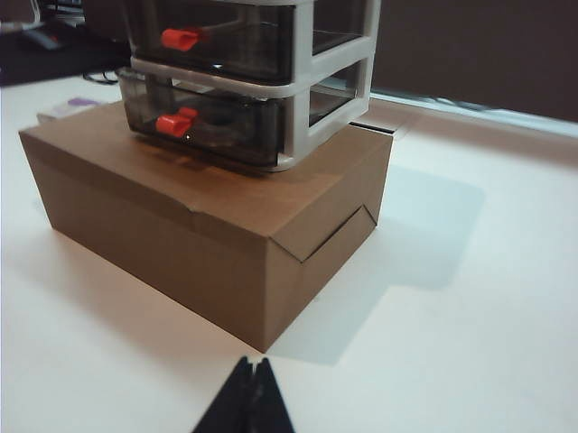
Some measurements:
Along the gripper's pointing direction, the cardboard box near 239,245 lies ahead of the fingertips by 12.0 centimetres.
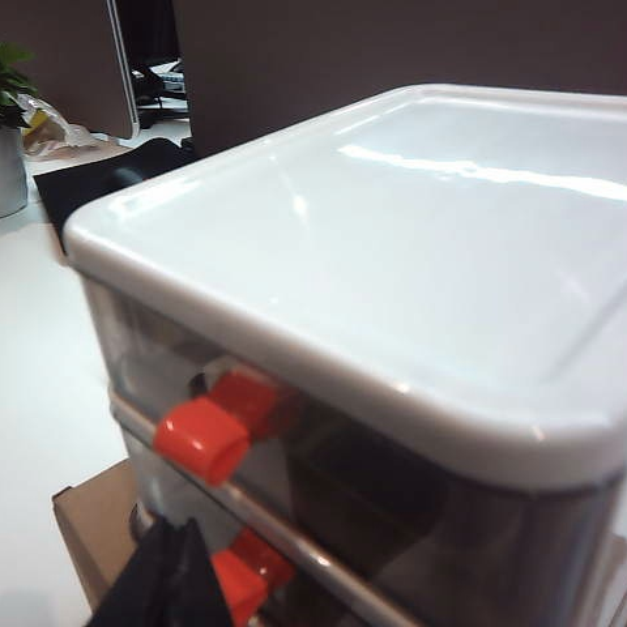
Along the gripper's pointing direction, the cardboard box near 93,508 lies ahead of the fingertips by 12.3 centimetres.
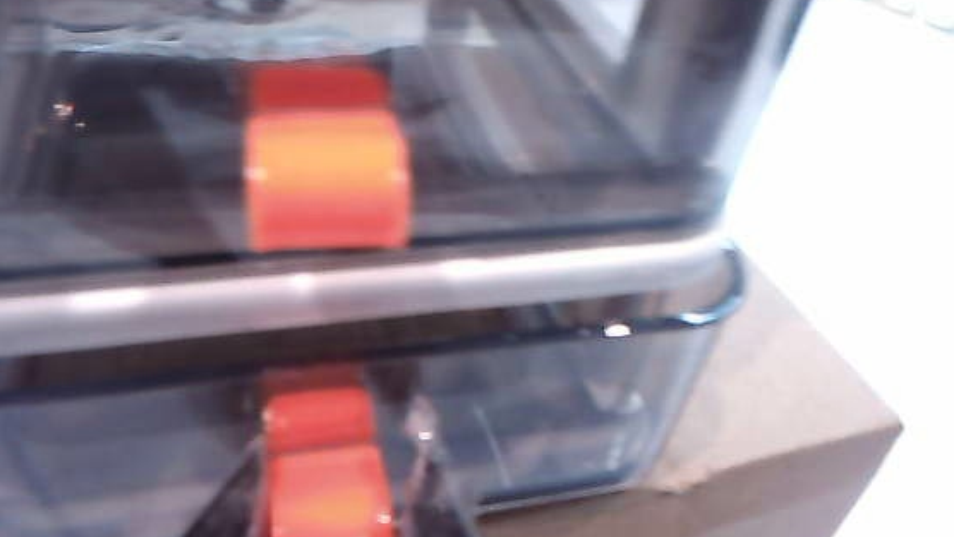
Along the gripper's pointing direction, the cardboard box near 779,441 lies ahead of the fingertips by 4.9 centimetres.
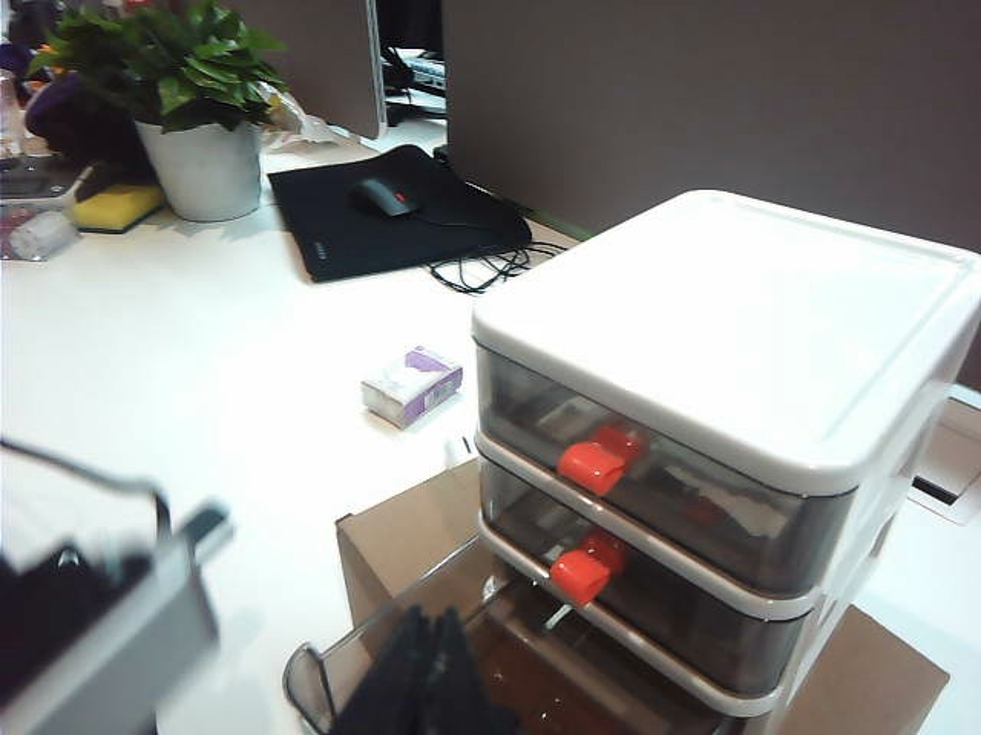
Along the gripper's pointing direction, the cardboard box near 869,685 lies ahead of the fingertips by 11.9 centimetres.
